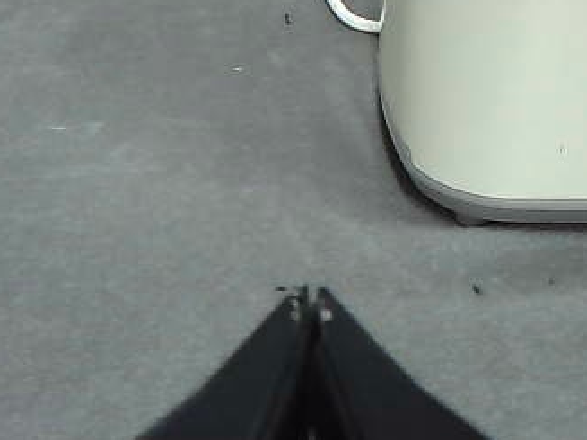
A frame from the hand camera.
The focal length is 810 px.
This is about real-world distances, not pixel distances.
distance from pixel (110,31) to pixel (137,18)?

Pixel (110,31) and pixel (137,18) sit about 2.2 cm from each other.

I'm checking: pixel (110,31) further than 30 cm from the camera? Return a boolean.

True

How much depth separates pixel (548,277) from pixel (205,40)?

The distance from the camera to pixel (205,40) exceeds that to pixel (548,277) by 17.6 cm.

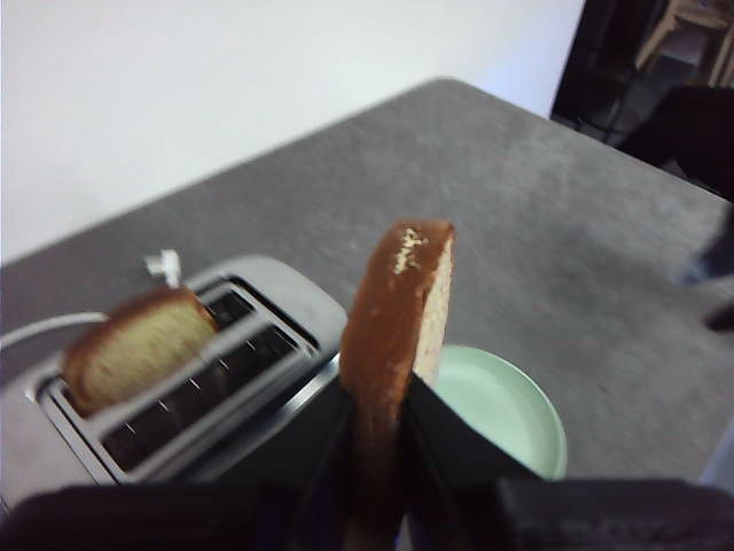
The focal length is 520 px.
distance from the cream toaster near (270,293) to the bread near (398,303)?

The cream toaster near (270,293) and the bread near (398,303) sit about 33.6 cm from each other.

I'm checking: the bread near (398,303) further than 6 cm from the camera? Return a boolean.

True

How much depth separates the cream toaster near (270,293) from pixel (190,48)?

The distance from the camera to pixel (190,48) exceeds that to the cream toaster near (270,293) by 27.8 cm.

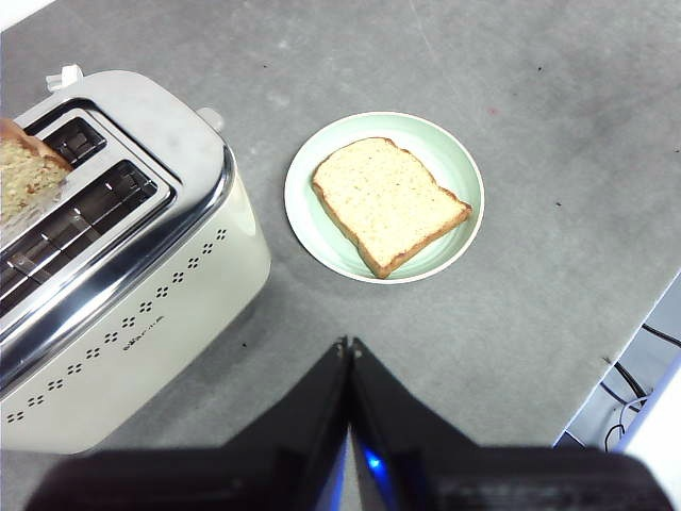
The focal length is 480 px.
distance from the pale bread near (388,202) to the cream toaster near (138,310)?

The pale bread near (388,202) and the cream toaster near (138,310) sit about 26.8 cm from each other.

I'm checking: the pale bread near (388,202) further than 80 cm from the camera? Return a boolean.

False

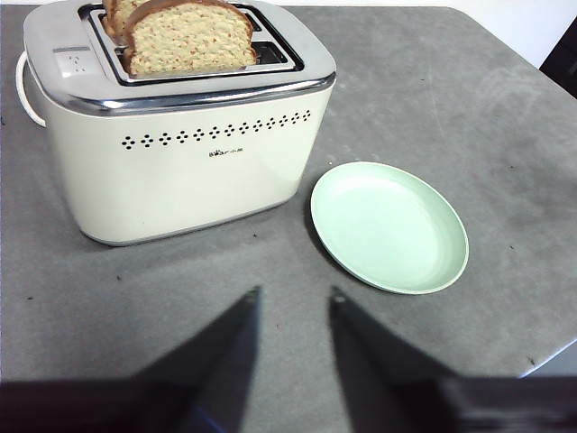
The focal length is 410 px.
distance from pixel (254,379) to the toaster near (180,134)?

Pixel (254,379) and the toaster near (180,134) sit about 21.8 cm from each other.

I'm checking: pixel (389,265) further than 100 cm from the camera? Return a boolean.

False

